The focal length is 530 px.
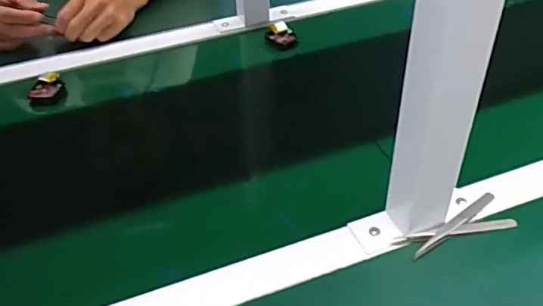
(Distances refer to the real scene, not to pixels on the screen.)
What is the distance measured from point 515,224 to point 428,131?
0.15m

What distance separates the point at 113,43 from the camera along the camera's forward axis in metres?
0.77

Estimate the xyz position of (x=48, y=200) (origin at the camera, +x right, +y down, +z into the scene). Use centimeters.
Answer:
(-39.5, 8.4, 93.4)

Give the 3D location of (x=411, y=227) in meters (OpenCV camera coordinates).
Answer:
(0.122, 0.065, 0.461)

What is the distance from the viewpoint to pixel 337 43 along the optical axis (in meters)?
0.75

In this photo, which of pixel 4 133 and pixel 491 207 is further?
pixel 4 133

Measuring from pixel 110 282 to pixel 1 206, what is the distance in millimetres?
359

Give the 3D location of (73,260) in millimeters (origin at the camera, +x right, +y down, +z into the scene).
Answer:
(-199, 108, 530)

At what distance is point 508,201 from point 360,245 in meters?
0.15

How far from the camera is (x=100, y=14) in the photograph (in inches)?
28.65

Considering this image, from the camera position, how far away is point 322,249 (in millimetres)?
472

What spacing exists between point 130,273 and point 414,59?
38.4 cm

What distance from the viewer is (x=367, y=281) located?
17.71 inches

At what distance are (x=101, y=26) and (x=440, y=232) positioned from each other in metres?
0.53

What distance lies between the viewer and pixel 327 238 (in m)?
0.48

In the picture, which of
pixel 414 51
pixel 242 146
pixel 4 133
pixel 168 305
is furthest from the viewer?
pixel 242 146

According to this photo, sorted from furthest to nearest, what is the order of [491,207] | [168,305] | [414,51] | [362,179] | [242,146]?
[242,146] → [362,179] → [491,207] → [168,305] → [414,51]

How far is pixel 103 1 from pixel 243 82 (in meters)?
0.24

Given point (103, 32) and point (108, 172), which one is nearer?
point (103, 32)

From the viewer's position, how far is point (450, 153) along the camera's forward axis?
1.356 ft

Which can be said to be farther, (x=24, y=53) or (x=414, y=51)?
(x=24, y=53)

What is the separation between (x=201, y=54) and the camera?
126.8cm

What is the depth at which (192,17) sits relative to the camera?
3.088 ft
